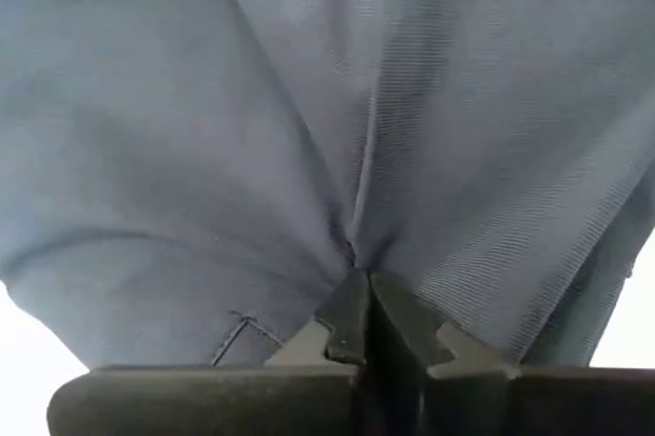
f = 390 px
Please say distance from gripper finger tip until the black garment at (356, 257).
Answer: 0.8 centimetres, roughly.
